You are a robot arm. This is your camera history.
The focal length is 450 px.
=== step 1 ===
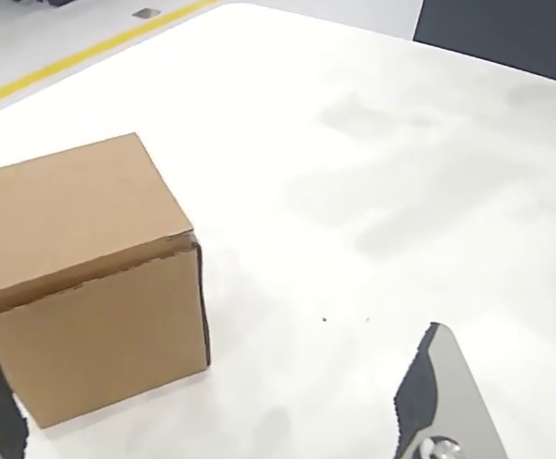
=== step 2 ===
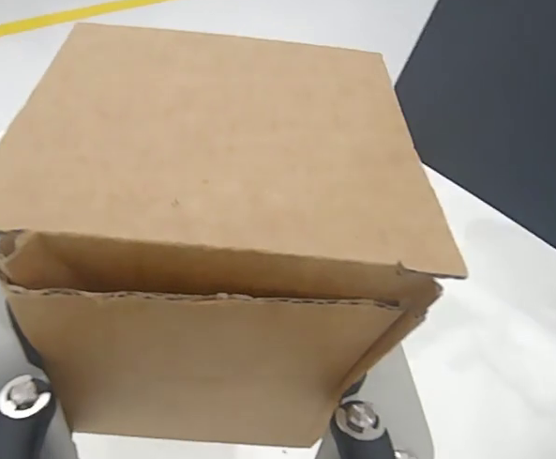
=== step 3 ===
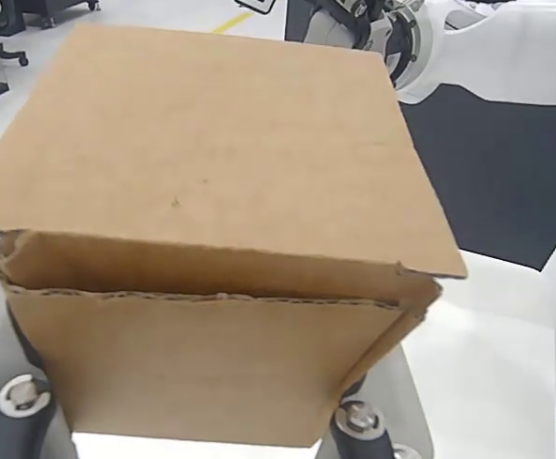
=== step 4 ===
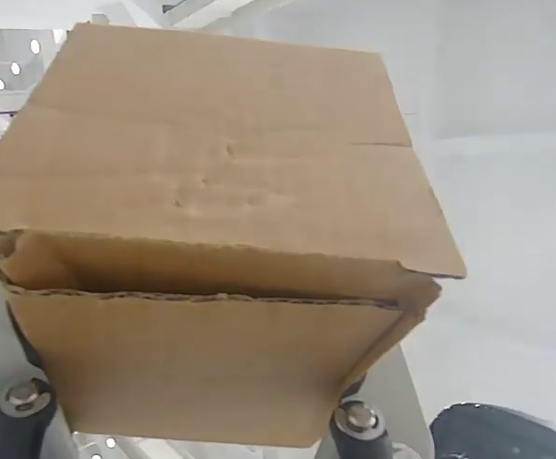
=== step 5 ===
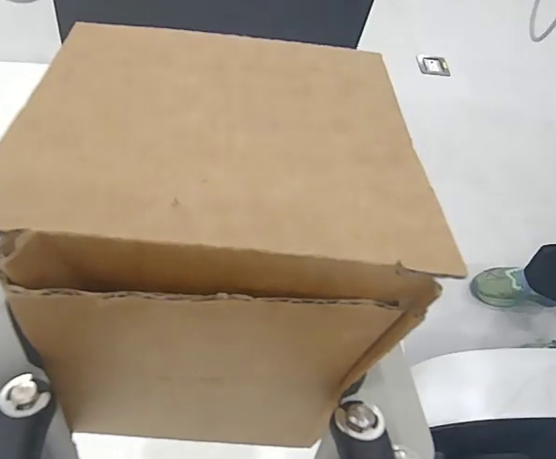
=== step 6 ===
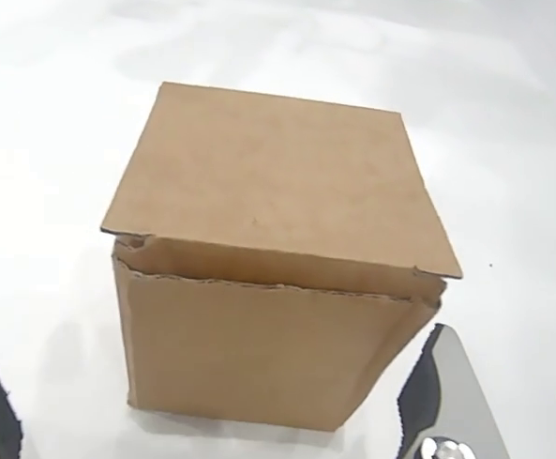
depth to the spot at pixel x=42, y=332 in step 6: 6.6 inches
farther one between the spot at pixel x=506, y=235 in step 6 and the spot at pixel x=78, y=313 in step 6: the spot at pixel x=506, y=235 in step 6
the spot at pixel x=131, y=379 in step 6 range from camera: 5.5 inches
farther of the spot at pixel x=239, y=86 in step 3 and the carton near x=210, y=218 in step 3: the spot at pixel x=239, y=86 in step 3
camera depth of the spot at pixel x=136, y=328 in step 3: 3.1 inches
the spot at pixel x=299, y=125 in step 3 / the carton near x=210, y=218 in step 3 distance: 1.4 inches
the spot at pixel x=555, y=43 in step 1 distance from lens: 35.5 inches
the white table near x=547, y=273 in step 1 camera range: 10.6 inches
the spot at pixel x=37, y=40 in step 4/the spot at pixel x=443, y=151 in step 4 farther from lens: the spot at pixel x=37, y=40 in step 4
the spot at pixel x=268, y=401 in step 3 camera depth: 4.1 inches
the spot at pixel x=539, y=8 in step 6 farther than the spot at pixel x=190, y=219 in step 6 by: 117.0 inches
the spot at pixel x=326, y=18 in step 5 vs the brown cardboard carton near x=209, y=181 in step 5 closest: the brown cardboard carton near x=209, y=181 in step 5
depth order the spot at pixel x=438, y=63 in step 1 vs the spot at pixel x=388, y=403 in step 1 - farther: the spot at pixel x=438, y=63 in step 1
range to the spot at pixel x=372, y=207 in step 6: 4.8 inches
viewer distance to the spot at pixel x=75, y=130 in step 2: 3.5 inches
